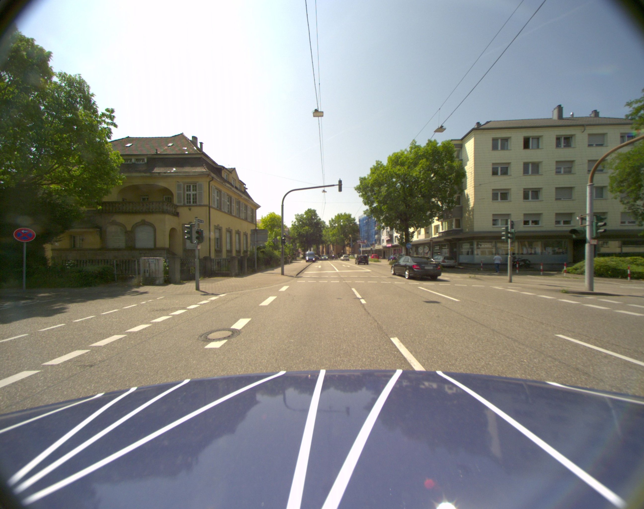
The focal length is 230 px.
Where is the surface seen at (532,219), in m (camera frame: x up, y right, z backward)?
(4.13, 23.26, -25.13)

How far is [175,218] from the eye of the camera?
1984 cm

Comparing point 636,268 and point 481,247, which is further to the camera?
point 481,247

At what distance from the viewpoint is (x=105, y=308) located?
309 inches

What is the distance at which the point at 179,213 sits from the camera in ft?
65.9

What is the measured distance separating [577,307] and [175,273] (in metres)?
17.6

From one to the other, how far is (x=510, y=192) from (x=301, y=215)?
53283 mm

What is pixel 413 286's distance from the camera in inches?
490

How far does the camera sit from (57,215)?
1211cm

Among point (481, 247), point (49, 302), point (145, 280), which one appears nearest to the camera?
point (49, 302)

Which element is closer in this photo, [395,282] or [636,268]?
[395,282]

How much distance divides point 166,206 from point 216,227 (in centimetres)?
424

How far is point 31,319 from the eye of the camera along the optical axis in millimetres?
6664

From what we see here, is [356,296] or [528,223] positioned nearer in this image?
[356,296]

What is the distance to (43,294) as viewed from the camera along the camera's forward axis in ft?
34.1

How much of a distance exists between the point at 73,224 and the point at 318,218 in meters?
61.0

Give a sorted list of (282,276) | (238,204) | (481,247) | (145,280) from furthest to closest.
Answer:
(481,247), (238,204), (282,276), (145,280)

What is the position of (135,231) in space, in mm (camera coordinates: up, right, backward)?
(2132, -15595, -18771)

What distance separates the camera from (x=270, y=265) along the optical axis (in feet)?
87.6

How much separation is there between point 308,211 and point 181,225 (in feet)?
170

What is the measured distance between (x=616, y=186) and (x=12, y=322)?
3840 cm

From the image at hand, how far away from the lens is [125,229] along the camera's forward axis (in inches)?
735

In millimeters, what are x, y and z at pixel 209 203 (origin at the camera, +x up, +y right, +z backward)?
(4715, -10102, -20070)
